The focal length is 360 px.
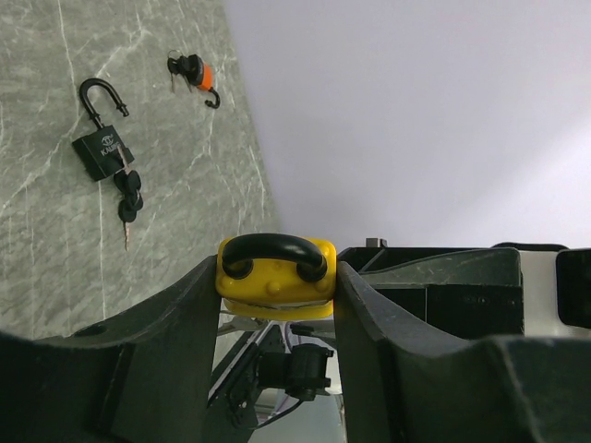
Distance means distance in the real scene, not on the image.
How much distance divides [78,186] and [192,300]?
1.215ft

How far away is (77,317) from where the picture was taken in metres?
0.38

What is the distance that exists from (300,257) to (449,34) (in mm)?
672

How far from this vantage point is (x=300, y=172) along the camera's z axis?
2.687ft

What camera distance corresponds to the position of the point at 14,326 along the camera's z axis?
32.6cm

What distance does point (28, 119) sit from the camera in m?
0.35

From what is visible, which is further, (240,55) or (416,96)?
(240,55)

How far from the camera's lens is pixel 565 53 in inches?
22.78

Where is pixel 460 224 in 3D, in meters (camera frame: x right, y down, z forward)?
(0.338, 0.002, 0.733)

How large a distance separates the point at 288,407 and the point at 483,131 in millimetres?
649

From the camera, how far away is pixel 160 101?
0.53 metres

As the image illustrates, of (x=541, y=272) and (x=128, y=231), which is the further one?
(x=128, y=231)

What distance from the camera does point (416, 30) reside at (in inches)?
25.31

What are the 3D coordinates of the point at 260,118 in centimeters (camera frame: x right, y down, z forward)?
(-7.5, -23.6, 80.9)

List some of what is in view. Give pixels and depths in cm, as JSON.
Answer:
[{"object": "small orange-and-black lock", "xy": [196, 72], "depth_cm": 57.5}, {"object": "yellow padlock", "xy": [275, 293], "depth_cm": 12.8}, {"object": "black rectangular padlock", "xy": [100, 153], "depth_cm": 39.6}]

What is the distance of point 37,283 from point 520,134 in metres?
0.75

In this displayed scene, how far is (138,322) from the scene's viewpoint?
8.1 cm
